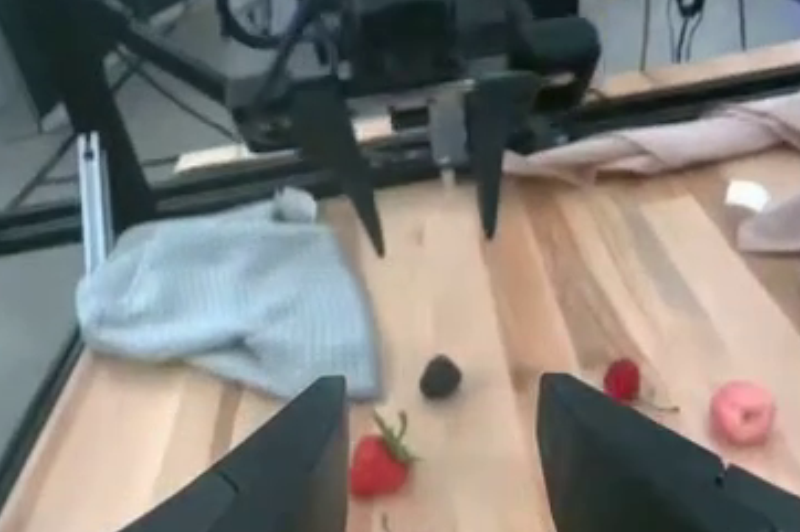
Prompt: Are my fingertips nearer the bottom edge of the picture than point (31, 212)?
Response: Yes.

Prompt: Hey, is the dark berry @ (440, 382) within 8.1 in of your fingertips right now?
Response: no

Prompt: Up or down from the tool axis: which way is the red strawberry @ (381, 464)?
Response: It's down.

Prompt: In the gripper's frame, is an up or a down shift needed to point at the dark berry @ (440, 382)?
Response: Move down.

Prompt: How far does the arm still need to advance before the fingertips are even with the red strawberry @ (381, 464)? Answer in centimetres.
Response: Around 22.7 cm forward.

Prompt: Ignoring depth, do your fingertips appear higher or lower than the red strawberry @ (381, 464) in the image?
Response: In the image, the fingertips appear higher than the red strawberry @ (381, 464).

